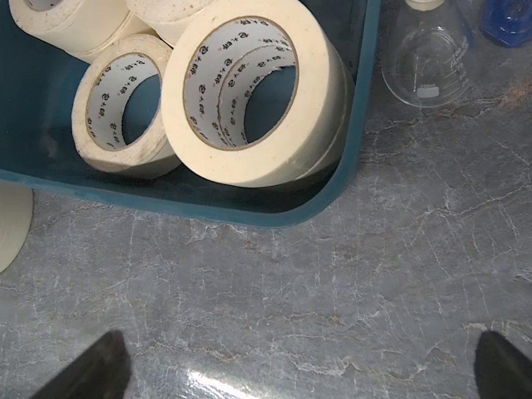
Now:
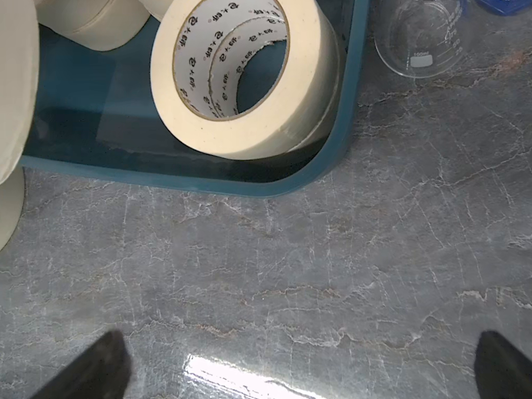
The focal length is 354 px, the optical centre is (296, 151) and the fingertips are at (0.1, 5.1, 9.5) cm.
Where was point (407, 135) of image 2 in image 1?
[413, 164]
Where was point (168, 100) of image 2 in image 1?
[178, 128]
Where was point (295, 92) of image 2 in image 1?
[303, 124]
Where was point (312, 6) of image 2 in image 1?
[321, 40]
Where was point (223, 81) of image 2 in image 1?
[231, 106]
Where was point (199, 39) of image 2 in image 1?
[209, 67]
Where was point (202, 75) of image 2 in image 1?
[211, 101]
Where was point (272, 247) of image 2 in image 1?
[277, 272]
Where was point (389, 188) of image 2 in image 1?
[395, 216]
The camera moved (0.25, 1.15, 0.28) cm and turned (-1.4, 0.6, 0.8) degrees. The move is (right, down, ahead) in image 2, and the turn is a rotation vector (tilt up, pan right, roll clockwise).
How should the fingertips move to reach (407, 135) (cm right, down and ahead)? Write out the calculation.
In image 1: (413, 164)
Lens distortion: small, but non-square pixels can throw off triangulation
Estimated depth ≈ 24.6 cm
Right of the camera = (x − centre x) × depth / focal length = (407 − 296) × 24.6 / 354 = 7.7 cm
Down from the camera = (y − centre y) × depth / focal length = (135 − 151) × 24.6 / 354 = -1.1 cm
Offset = (right, down, depth) − fingertips = (7.7, -1.1, 24.6) − (0.1, 5.1, 9.5) = (7.6, -6.2, 15.1) cm
Would closing now pinch that exact spot? no
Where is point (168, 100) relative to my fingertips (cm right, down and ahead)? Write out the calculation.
In image 1: (178, 128)
Lens distortion: small, but non-square pixels can throw off triangulation
Estimated depth ≈ 22.4 cm
Right of the camera ≈ -8.1 cm
Down from the camera ≈ -3.0 cm
Offset = (right, down, depth) − fingertips = (-8.1, -3.0, 22.4) − (0.1, 5.1, 9.5) = (-8.2, -8.1, 12.9) cm
Would closing now pinch that exact spot? no
